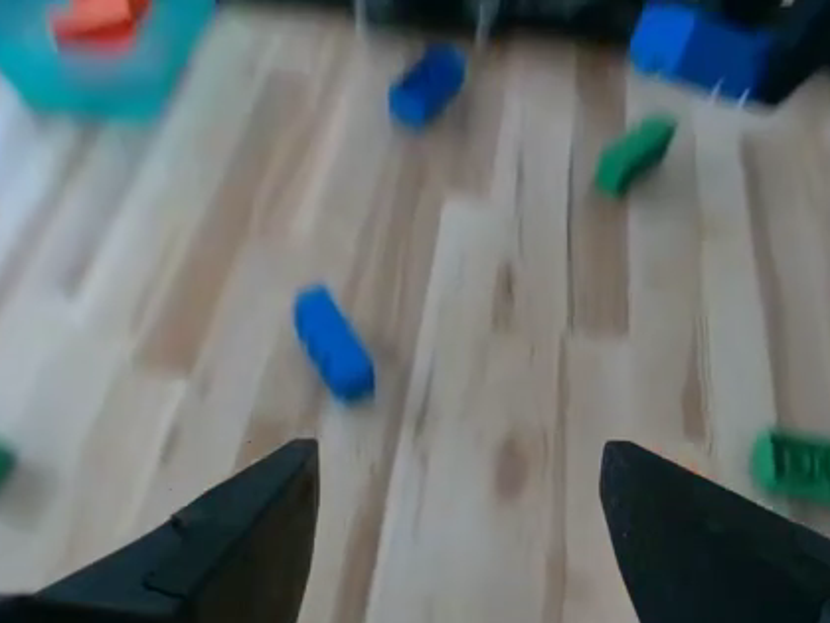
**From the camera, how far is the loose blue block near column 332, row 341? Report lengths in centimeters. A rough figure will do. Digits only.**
36

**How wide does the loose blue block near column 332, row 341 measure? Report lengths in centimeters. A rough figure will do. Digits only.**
3

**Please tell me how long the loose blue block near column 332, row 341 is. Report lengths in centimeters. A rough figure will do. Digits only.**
7

